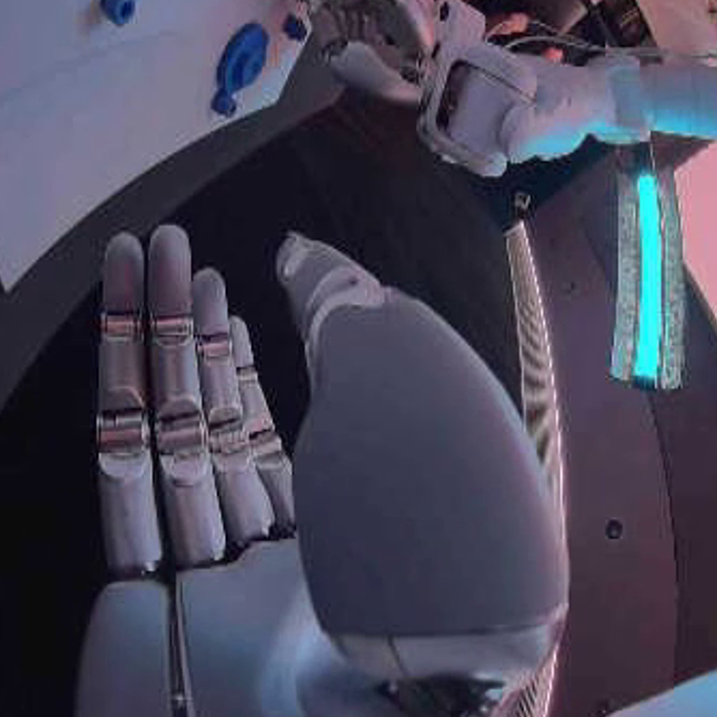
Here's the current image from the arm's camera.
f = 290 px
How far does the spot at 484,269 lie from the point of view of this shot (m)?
1.790 meters.
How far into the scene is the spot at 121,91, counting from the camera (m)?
0.112 meters from the camera.
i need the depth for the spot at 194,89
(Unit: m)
About 0.182 meters from the camera.
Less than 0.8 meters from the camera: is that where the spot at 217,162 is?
Yep
